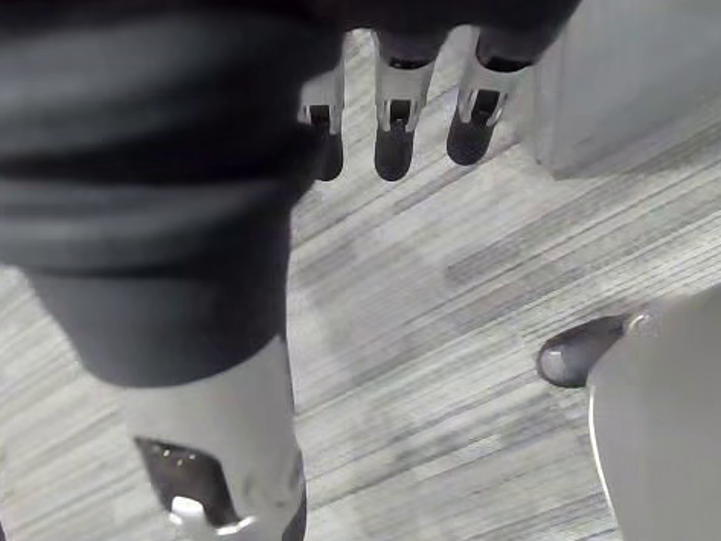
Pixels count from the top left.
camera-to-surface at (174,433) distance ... 61 millimetres.
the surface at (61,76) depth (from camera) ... 39 millimetres.
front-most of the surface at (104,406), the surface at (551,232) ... The surface at (551,232).
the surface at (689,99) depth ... 527 millimetres.
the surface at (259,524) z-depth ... 72 millimetres.
